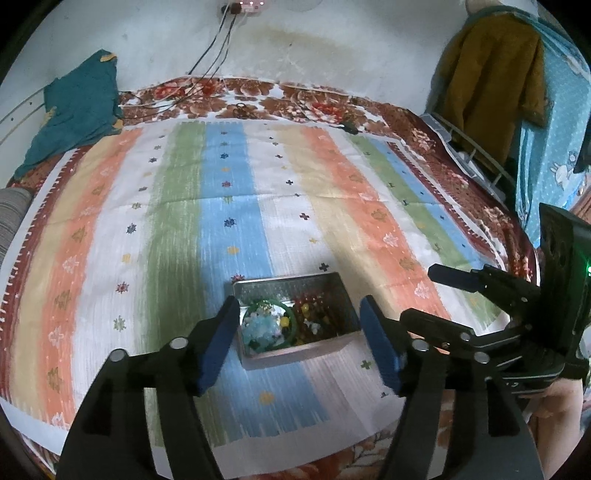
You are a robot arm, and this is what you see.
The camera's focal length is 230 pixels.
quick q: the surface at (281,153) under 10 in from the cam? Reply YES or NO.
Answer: NO
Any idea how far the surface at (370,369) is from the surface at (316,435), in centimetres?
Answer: 12.2 cm
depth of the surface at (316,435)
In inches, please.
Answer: 7.2 in
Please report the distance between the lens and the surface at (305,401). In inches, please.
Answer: 8.8 in
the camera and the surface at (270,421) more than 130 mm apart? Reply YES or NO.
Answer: YES
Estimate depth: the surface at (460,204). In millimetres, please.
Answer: 700 mm
